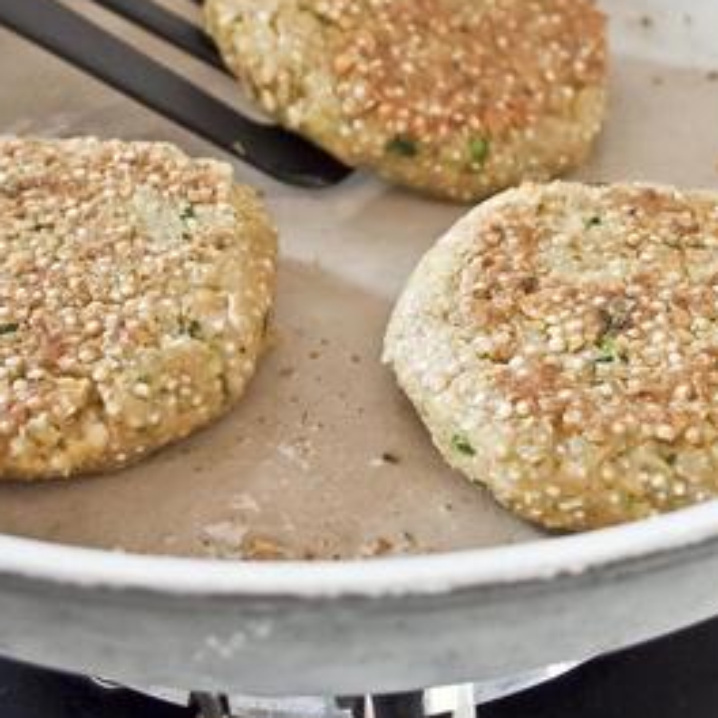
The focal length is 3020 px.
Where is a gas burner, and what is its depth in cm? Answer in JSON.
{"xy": [322, 716], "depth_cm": 43.1}
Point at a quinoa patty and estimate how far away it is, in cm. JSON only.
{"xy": [629, 352], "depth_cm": 46.4}
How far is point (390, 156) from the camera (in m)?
0.510
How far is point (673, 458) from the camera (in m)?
0.447
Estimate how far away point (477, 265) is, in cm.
48.0
